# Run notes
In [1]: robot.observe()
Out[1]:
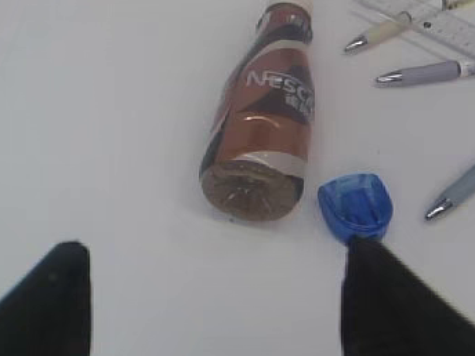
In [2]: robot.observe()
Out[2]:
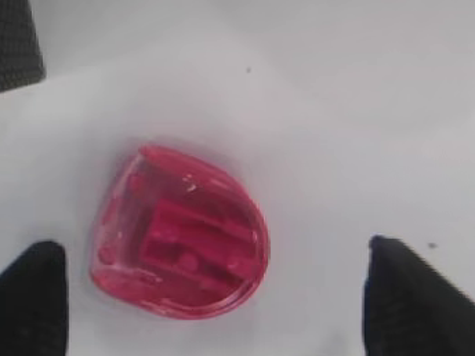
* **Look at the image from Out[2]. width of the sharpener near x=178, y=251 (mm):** 41
